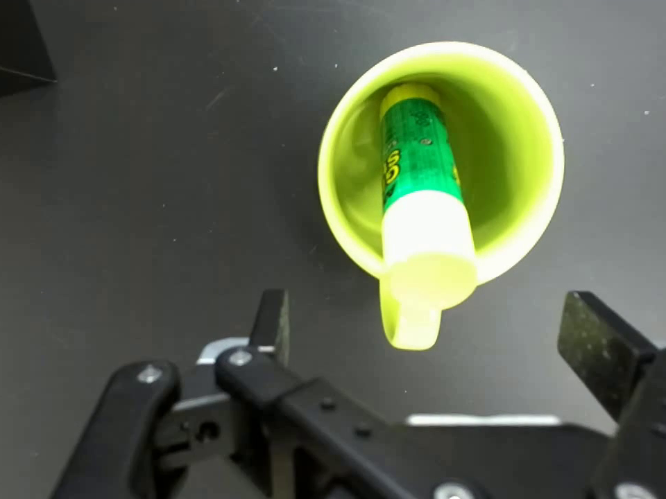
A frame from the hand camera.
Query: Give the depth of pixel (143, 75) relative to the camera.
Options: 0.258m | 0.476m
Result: 0.258m
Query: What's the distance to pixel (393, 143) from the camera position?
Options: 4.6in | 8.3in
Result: 8.3in
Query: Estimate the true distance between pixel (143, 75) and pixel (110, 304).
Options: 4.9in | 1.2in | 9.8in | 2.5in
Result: 4.9in
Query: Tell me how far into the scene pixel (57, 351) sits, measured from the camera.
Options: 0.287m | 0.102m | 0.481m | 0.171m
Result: 0.287m
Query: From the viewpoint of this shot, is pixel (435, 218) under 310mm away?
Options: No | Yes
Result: Yes
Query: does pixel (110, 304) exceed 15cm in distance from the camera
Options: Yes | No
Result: Yes
